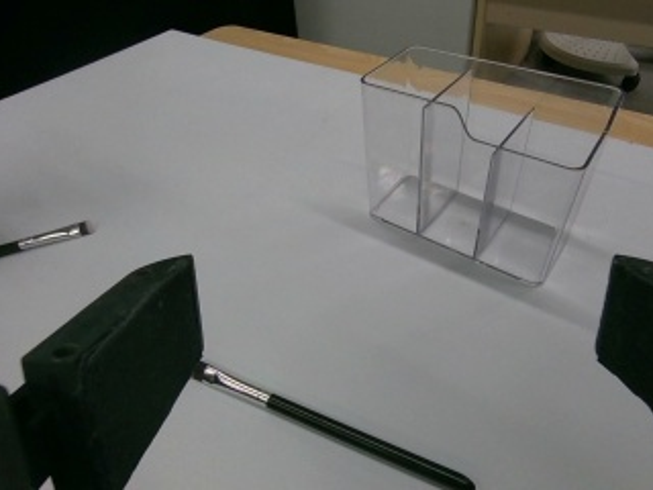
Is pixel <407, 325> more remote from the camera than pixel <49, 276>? no
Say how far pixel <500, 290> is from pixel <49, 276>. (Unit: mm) approx. 293 millimetres
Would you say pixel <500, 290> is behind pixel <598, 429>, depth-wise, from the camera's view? yes
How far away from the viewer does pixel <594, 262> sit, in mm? approx. 263 millimetres
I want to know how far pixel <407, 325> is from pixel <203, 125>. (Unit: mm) approx. 300 millimetres
